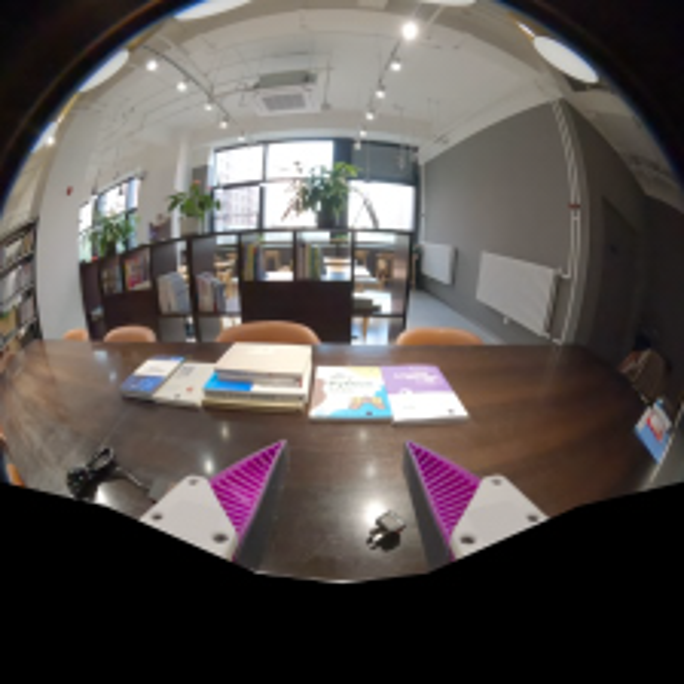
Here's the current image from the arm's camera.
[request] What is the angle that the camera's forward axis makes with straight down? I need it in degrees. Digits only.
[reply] 67
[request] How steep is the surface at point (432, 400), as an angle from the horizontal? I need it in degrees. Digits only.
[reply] 0
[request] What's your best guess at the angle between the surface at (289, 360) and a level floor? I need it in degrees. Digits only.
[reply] 1
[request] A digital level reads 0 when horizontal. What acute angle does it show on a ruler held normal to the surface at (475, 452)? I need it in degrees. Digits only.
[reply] 90
